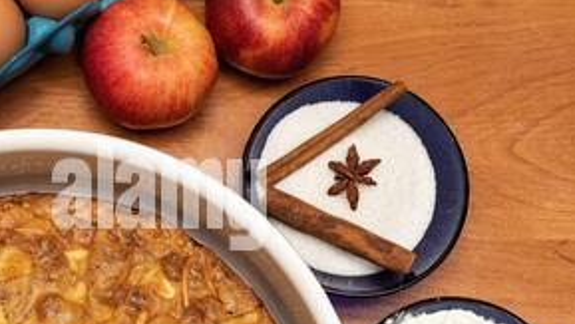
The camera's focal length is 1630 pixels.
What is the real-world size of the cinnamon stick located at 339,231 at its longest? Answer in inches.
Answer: 3.4 inches
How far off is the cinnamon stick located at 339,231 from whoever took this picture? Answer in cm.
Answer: 86.9 centimetres
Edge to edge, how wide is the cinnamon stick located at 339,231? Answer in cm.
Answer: 1.4 centimetres
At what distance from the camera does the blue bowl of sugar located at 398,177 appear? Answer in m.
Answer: 0.898 metres
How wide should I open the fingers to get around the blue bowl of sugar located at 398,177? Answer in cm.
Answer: 12.4 centimetres
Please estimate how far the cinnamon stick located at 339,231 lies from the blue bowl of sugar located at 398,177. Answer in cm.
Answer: 5.5 centimetres
